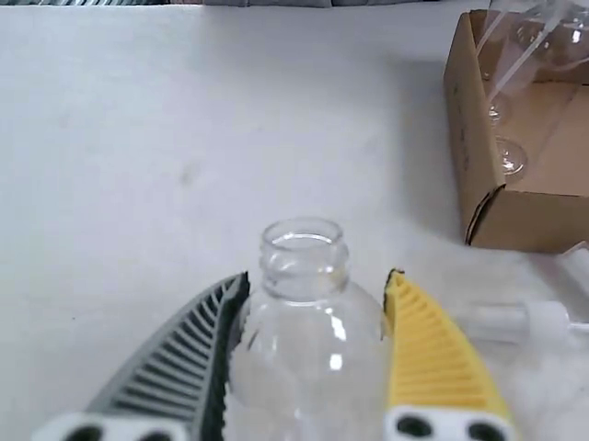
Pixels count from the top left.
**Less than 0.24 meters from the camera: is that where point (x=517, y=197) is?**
yes

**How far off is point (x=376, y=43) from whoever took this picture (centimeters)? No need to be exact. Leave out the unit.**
34

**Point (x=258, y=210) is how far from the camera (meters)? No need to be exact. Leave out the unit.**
0.25

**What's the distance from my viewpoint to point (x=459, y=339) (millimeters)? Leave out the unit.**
98

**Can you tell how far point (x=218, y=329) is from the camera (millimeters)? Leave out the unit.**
102

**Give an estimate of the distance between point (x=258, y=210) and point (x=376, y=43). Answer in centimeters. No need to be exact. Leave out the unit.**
19

